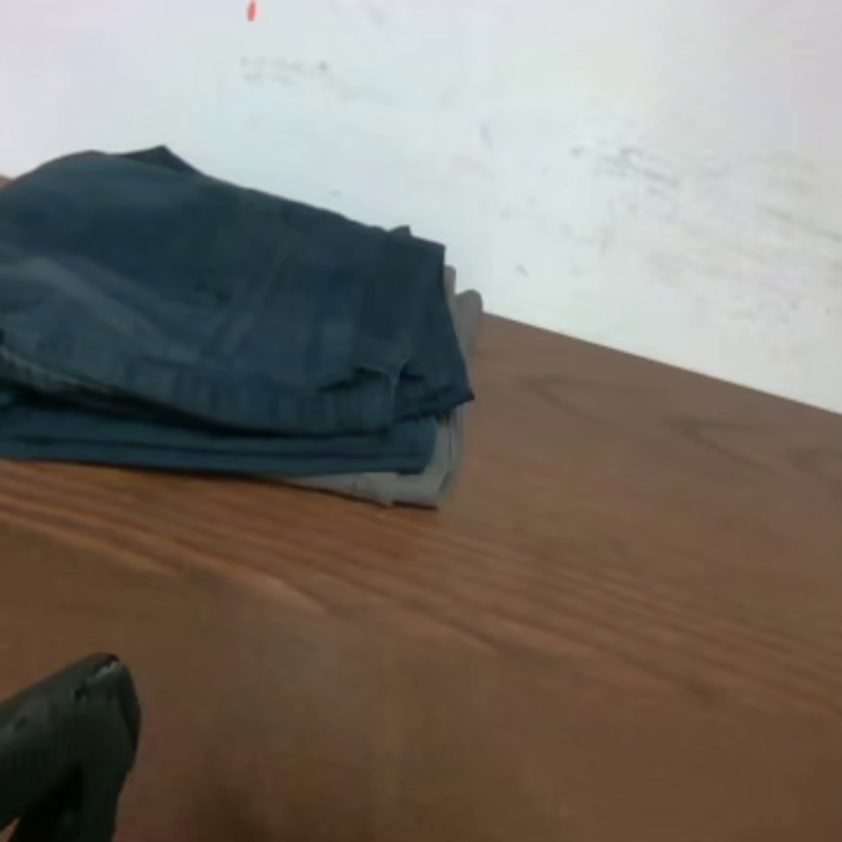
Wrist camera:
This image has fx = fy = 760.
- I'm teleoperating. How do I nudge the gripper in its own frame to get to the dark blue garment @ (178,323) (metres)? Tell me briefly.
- Move 0.161 m left, 0.051 m down and 0.292 m forward.
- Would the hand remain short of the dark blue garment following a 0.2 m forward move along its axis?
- yes
